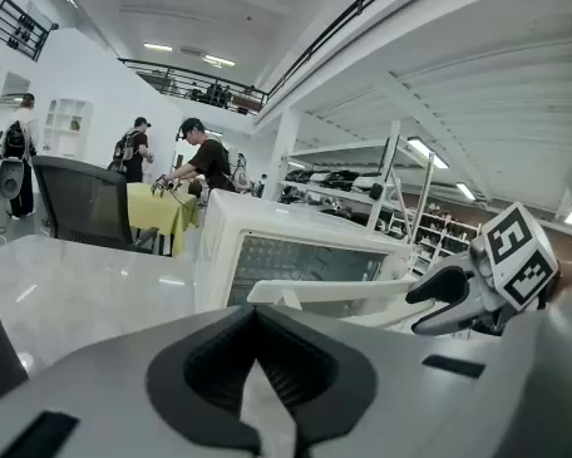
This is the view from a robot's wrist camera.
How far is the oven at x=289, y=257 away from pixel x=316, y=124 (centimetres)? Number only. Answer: 386.0
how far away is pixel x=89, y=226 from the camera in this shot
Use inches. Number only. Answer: 21.2
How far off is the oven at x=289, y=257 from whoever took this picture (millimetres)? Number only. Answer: 569
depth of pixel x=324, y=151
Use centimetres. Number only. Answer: 187.1
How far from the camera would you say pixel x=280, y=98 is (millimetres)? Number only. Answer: 2927
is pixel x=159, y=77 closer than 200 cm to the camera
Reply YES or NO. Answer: NO.
